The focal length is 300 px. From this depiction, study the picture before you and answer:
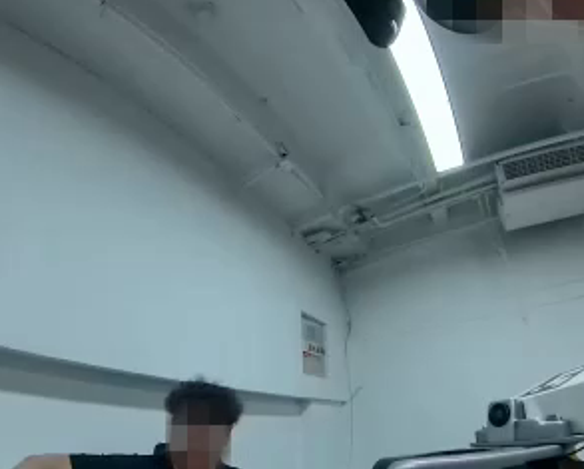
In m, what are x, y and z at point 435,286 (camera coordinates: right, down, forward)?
(1.323, 0.417, 2.641)

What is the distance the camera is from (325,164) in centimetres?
248.1

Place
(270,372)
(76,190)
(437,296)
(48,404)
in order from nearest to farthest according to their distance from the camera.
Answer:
(48,404), (76,190), (270,372), (437,296)

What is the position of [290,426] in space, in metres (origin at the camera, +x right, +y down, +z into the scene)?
(-0.009, 1.417, 1.947)

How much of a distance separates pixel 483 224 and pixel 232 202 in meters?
2.211

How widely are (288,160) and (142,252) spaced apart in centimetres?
108.4

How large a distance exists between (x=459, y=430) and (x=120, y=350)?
2.497m

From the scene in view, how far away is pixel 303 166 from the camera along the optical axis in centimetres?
235.5

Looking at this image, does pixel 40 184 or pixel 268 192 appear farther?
pixel 268 192

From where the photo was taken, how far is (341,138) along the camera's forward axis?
2.304 m

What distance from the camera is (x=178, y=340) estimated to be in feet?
4.637

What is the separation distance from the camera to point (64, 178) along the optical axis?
1.280 metres

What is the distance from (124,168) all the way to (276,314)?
4.458ft

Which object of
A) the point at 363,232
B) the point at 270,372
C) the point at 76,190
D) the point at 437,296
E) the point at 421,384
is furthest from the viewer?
the point at 363,232

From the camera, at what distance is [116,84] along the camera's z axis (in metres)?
1.767

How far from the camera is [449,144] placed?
5.835 feet

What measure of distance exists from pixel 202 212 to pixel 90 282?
0.881 meters

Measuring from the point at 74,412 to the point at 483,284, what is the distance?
118.89 inches

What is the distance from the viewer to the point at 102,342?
110.4 cm

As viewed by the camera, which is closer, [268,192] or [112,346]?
[112,346]

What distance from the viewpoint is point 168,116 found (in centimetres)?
198.1

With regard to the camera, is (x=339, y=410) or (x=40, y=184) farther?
(x=339, y=410)

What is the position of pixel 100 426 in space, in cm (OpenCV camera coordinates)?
(-88.2, 79.7, 102.1)
